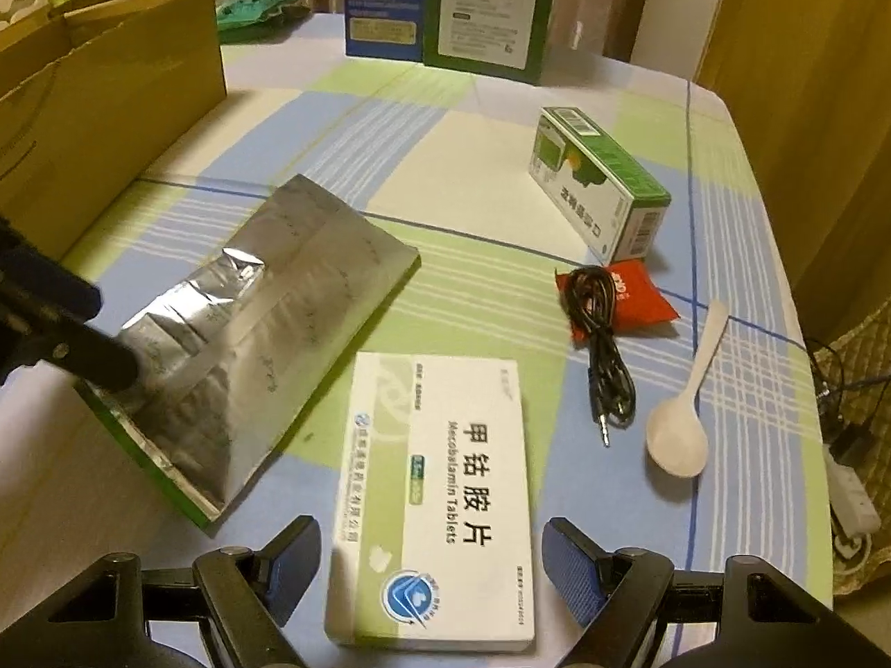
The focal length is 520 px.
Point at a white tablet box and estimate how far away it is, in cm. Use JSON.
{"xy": [439, 491], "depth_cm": 19.2}
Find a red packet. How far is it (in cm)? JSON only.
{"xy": [637, 293], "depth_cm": 27.1}
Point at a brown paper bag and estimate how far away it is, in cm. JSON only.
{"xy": [59, 125], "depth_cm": 24.2}
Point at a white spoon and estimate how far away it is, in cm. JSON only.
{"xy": [682, 423], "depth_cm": 23.5}
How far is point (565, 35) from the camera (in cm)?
113.9
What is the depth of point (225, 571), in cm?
8.5
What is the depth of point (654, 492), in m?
0.22
